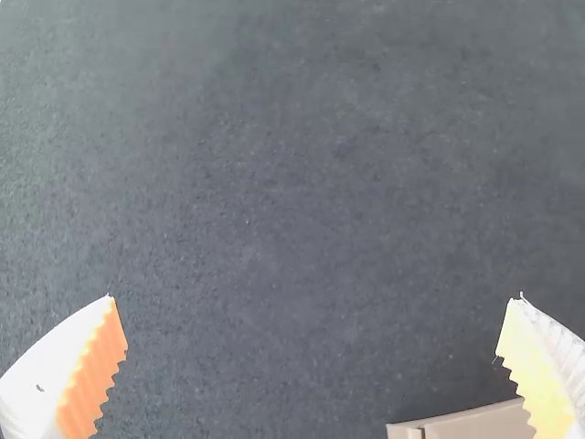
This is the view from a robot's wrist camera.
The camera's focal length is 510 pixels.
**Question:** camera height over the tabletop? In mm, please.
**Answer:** Approximately 319 mm.

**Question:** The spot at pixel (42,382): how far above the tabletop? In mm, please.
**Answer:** Approximately 225 mm.

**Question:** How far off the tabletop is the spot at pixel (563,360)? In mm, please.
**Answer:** Approximately 217 mm.

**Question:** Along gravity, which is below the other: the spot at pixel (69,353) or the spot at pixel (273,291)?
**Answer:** The spot at pixel (273,291).

